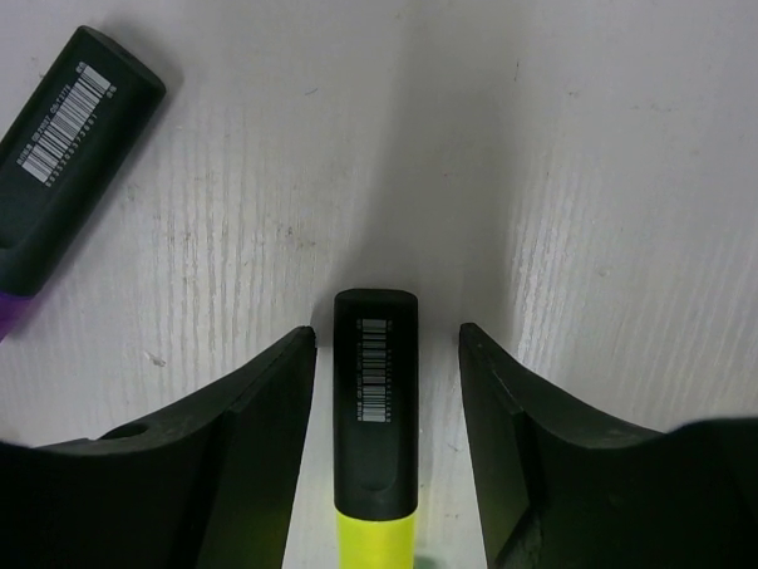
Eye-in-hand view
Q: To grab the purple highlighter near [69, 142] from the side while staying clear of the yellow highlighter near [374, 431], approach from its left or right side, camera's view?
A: left
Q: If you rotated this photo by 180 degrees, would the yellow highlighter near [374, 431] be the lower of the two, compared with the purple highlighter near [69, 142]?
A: no
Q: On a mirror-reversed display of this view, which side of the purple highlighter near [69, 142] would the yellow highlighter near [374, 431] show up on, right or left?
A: left
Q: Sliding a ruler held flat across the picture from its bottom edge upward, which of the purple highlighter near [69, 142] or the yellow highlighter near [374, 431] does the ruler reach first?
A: the yellow highlighter
